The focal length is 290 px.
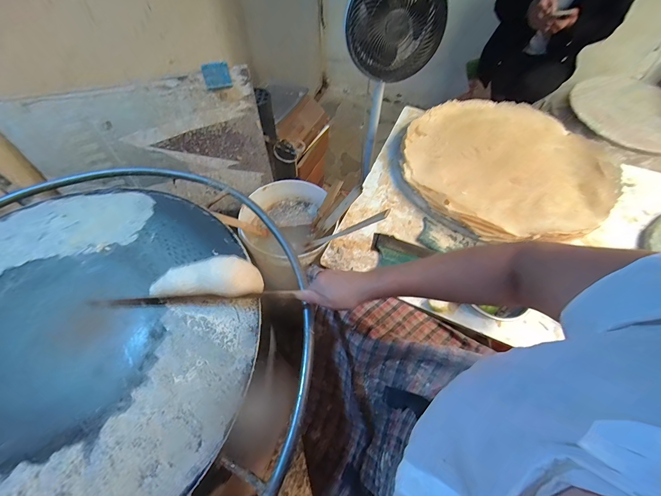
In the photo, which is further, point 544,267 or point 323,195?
point 323,195

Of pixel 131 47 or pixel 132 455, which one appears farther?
pixel 131 47

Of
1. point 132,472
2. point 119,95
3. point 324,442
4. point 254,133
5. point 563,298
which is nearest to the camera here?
point 563,298

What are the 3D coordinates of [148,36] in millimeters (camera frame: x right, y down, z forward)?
(-622, -722, 984)

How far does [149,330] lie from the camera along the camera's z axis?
0.469m

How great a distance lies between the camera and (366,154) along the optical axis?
51.08 inches

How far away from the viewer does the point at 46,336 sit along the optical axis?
1.493 ft

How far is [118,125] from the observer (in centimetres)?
75.6

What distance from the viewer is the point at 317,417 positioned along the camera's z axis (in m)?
0.643

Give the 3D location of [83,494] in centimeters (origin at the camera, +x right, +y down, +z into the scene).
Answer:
(-31.3, 31.1, 36.4)

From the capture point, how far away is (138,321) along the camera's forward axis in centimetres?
47.5

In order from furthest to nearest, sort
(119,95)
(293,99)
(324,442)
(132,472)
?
(293,99)
(119,95)
(324,442)
(132,472)

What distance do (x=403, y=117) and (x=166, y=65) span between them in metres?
0.906

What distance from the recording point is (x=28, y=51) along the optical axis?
0.714m

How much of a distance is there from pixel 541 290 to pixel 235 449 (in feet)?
2.738

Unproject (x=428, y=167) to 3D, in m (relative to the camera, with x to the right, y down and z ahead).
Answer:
(0.308, -0.253, 0.905)

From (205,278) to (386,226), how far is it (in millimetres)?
520

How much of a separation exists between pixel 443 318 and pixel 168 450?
0.574m

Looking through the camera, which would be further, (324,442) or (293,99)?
(293,99)

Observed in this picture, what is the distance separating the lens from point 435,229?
0.820 m

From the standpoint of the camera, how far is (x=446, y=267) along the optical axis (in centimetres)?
38.9

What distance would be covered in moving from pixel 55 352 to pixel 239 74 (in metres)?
0.718

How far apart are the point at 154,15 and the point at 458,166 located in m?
1.125
